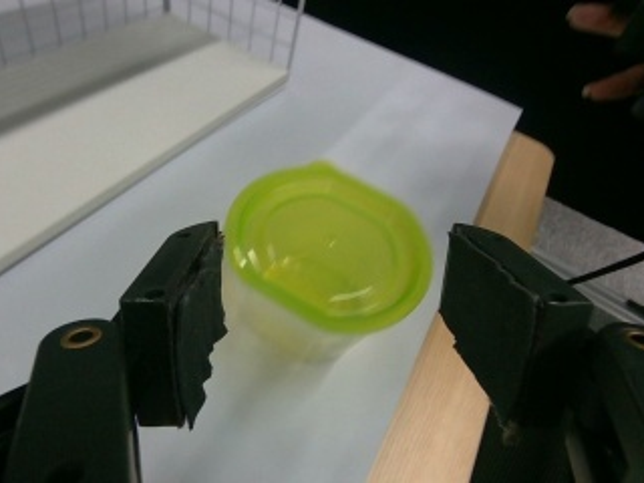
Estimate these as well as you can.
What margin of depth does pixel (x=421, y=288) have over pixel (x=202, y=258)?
12.7cm.
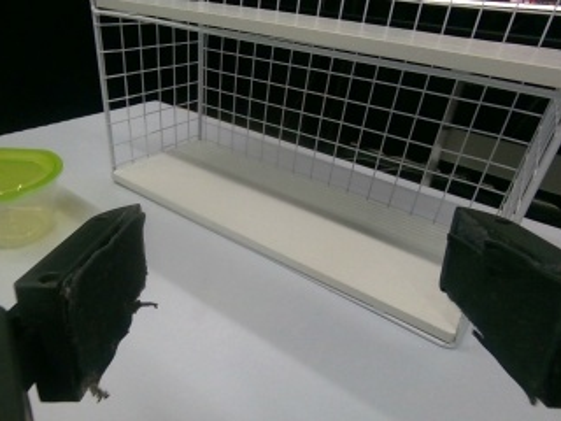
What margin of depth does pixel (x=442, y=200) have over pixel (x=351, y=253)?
8.1cm.
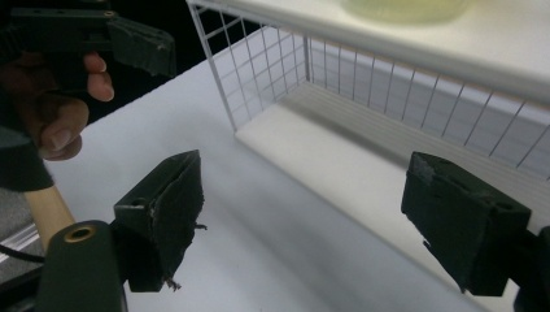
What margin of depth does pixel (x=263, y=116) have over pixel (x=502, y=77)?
28.7cm.
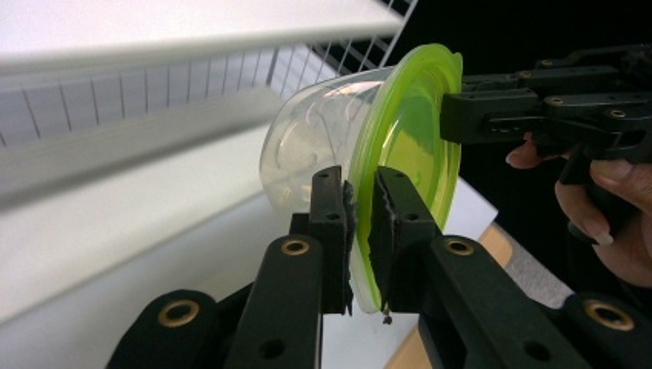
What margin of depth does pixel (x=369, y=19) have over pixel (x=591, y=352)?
24.7cm.
